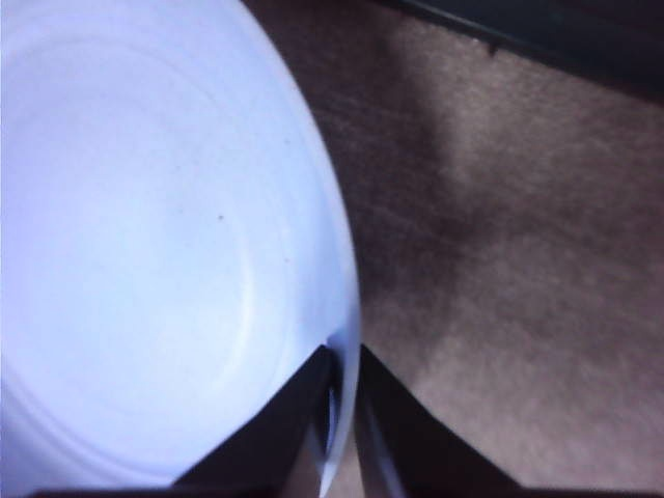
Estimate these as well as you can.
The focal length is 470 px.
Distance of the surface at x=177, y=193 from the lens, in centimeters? 13.8 centimeters.
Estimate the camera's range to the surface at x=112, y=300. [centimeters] 15.3 centimeters.
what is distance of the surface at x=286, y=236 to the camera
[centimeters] 12.8 centimeters.
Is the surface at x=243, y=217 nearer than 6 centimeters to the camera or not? No.
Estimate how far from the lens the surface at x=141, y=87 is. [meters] 0.132 meters.
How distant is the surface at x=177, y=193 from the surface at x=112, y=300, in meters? 0.045 meters.
